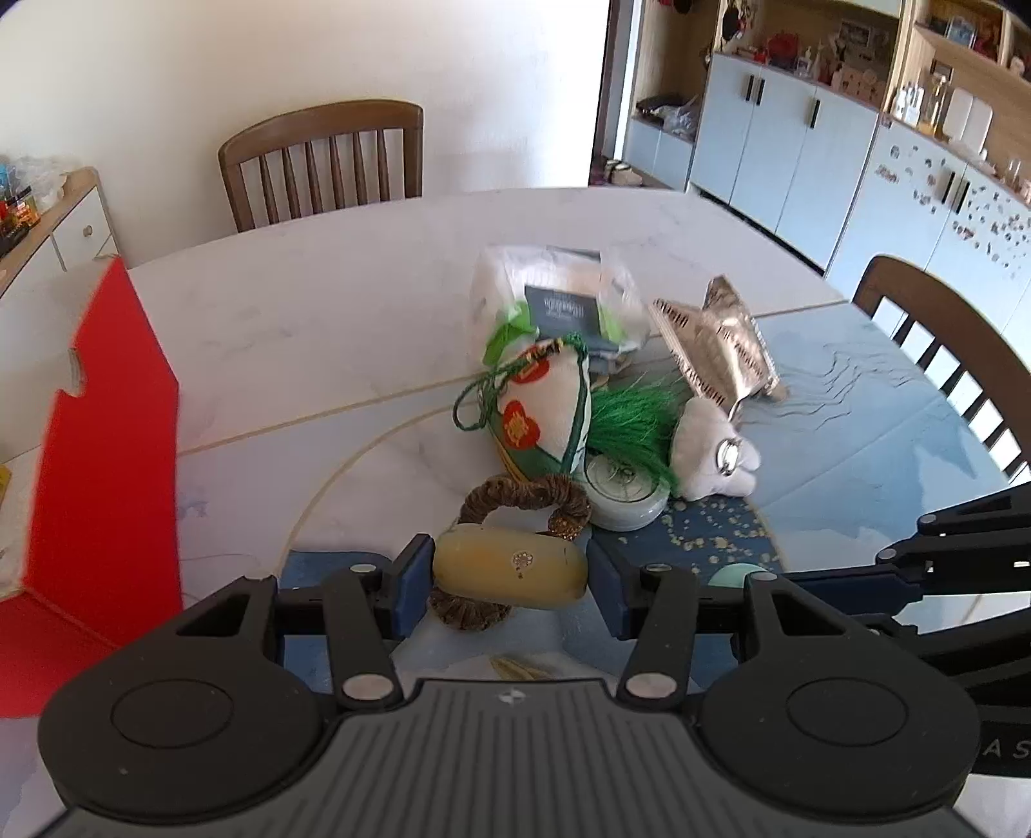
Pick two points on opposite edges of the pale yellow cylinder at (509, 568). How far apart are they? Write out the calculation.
Actual size ≈ 2.4 cm
Edges: (504, 604), (516, 530)
Size in the image = √((516 - 504)² + (604 - 530)²) = 75 px
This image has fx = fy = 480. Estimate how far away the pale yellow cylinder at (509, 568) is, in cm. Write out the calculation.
Distance from the camera = focal length × actual size / size in the image = 480 × 2.4 / 75 = 15.4 cm
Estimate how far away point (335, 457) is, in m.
0.249
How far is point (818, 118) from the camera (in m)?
1.426
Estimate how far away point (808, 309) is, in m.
0.391
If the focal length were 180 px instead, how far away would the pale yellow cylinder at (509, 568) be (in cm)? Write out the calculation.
Distance from the camera = focal length × actual size / size in the image = 180 × 2.4 / 75 = 5.8 cm
